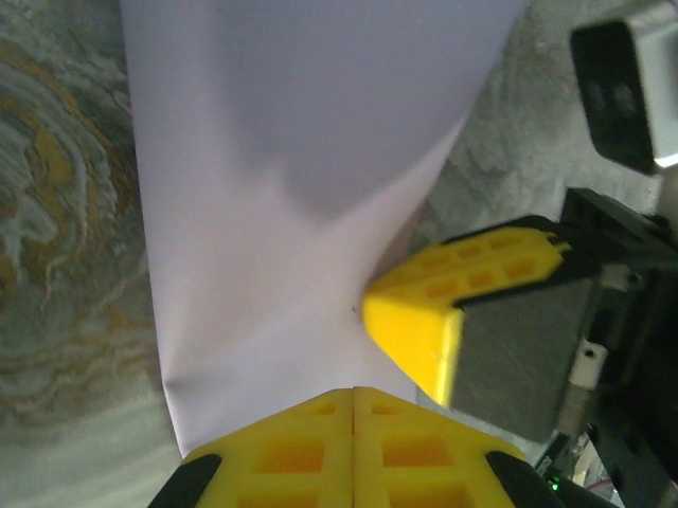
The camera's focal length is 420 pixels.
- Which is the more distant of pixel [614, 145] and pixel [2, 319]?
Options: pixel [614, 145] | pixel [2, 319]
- pixel [614, 145]
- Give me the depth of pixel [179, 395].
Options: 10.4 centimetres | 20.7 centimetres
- 10.4 centimetres
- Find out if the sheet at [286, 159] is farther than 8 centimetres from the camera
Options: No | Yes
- Yes
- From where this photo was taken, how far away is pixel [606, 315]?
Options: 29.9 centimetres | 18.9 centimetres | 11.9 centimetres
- 11.9 centimetres
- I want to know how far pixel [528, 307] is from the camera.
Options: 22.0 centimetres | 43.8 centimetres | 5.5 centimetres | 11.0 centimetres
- 11.0 centimetres
